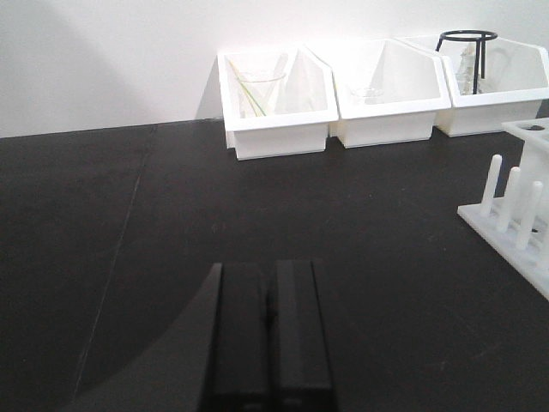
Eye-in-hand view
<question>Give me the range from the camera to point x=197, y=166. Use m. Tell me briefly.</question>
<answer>From the lens, point x=197, y=166 is about 0.606 m away.</answer>
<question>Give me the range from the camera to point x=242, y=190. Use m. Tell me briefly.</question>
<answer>From the lens, point x=242, y=190 is about 0.534 m away.</answer>
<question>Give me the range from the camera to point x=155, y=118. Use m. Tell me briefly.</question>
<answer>From the lens, point x=155, y=118 is about 0.787 m away.</answer>
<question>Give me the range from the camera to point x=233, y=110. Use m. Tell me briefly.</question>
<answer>From the lens, point x=233, y=110 is about 0.581 m away.</answer>
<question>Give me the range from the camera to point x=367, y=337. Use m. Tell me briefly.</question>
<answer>From the lens, point x=367, y=337 is about 0.306 m away.</answer>
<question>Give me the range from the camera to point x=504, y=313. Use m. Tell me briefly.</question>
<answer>From the lens, point x=504, y=313 is about 0.329 m away.</answer>
